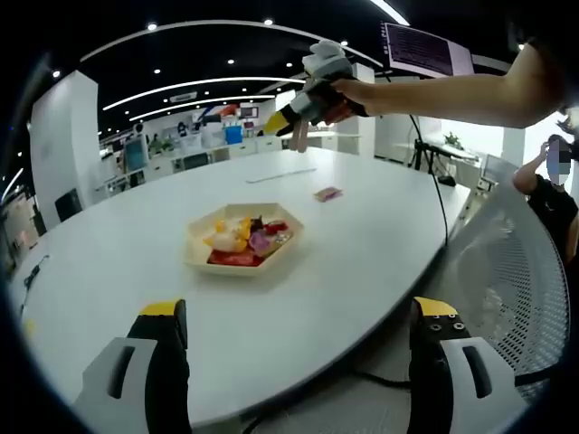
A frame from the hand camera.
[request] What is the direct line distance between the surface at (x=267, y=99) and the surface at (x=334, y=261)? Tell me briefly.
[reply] 676.6 cm or so.
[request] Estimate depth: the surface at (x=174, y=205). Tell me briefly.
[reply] Estimated at 50.2 cm.
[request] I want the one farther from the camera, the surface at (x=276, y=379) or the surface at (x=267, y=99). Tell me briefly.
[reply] Looks like the surface at (x=267, y=99).
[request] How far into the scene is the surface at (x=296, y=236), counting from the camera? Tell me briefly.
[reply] 29.9 cm or so.
